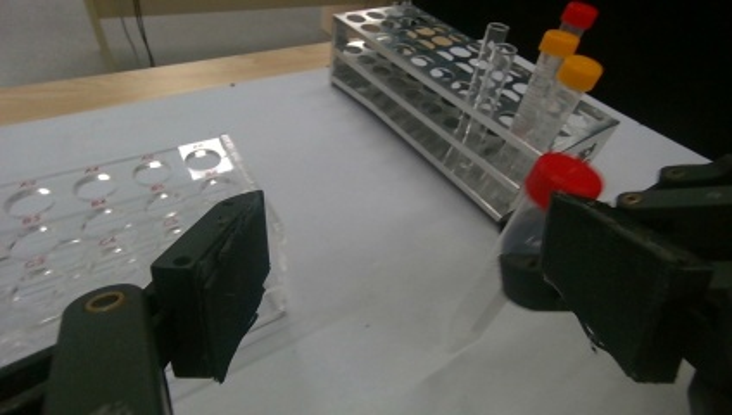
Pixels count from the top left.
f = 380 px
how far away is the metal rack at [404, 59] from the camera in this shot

Depth: 30.5 centimeters.

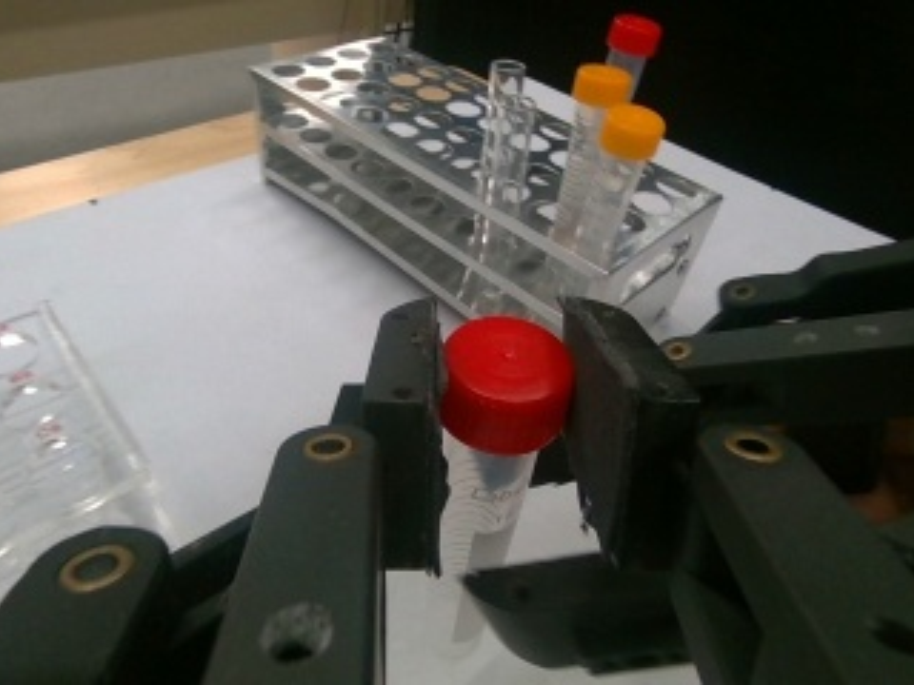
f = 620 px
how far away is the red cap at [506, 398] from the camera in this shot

Depth: 8.7 centimeters.

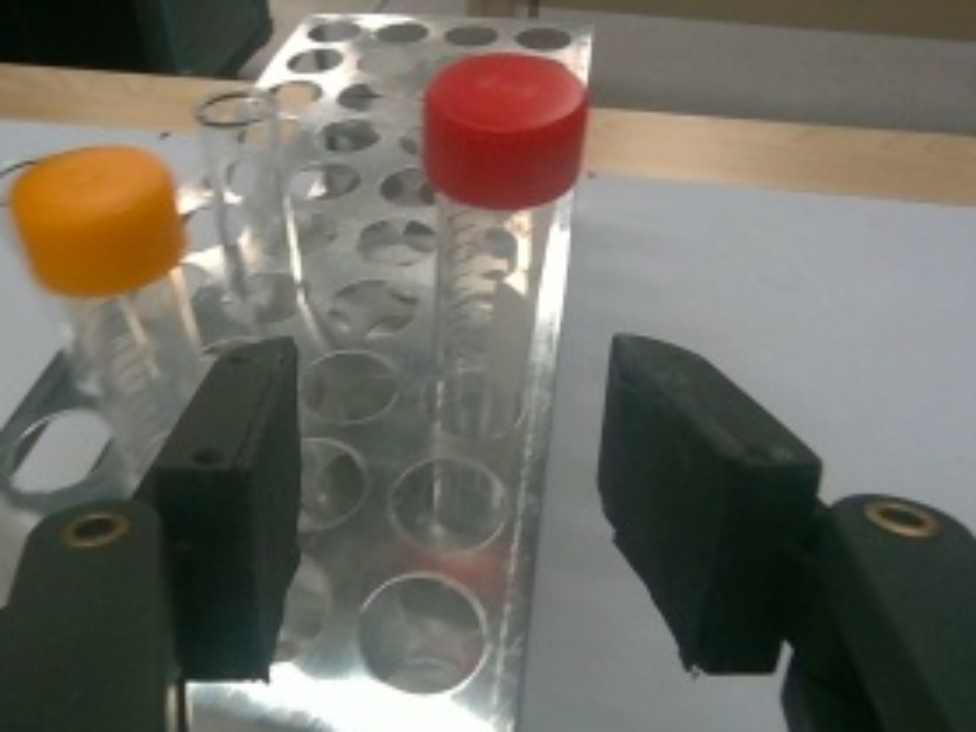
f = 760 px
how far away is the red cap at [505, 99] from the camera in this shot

Depth: 9.5 centimeters.

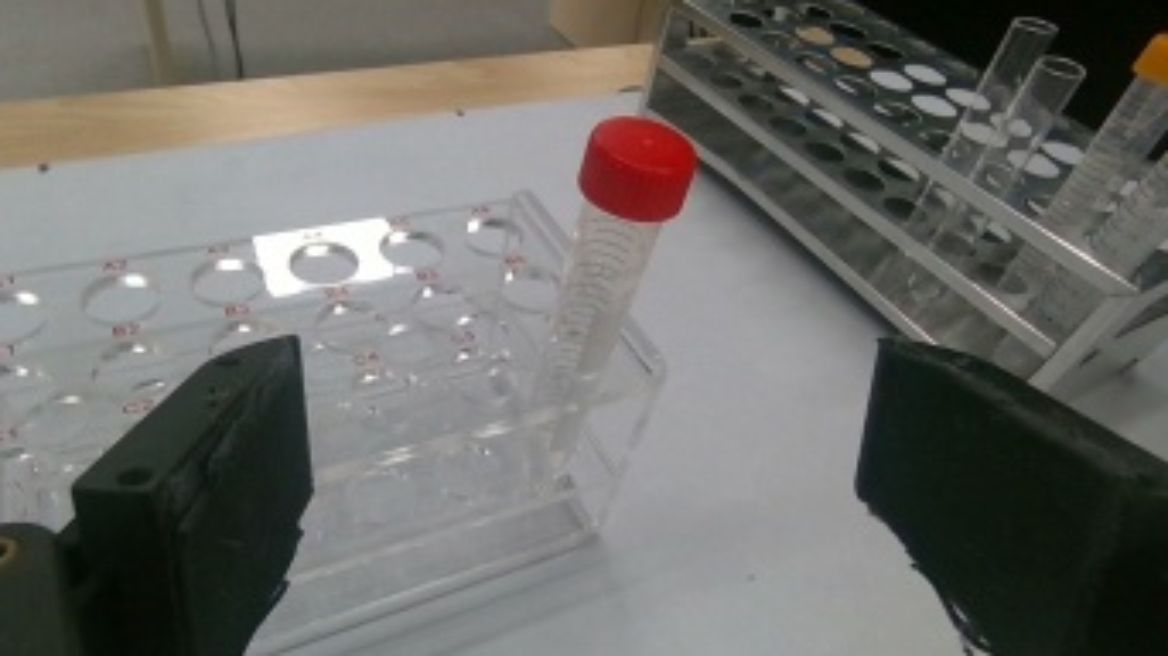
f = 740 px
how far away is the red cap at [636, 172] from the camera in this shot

Depth: 13.3 centimeters.

